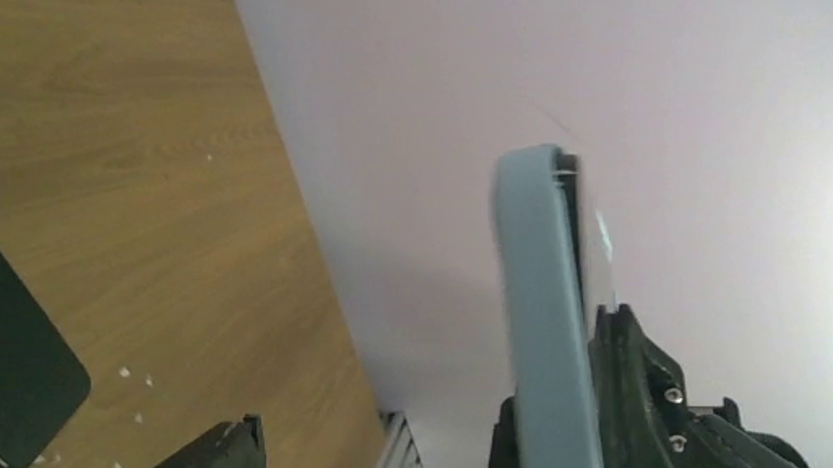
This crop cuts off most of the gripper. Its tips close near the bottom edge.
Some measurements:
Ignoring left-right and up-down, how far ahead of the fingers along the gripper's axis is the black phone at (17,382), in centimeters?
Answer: 19 cm
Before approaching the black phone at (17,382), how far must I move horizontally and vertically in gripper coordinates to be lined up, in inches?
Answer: left 9 in, down 6 in
